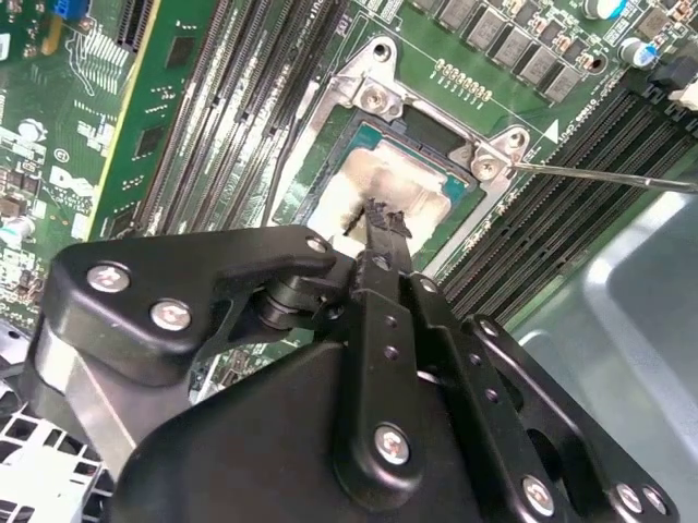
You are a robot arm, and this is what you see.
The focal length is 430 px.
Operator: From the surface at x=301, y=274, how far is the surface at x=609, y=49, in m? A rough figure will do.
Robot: From the surface at x=301, y=274 to the surface at x=609, y=49 it is 0.12 m.
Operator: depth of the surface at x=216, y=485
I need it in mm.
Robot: The z-distance from the camera to the surface at x=216, y=485 is 52 mm.
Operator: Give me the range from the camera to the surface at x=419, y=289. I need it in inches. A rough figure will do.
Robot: Seen from the camera, the surface at x=419, y=289 lies at a depth of 5 in.
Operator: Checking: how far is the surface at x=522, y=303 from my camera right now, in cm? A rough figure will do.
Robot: The distance between the lens and the surface at x=522, y=303 is 19 cm.
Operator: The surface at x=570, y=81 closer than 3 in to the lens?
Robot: no
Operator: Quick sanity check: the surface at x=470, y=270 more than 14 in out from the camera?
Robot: no
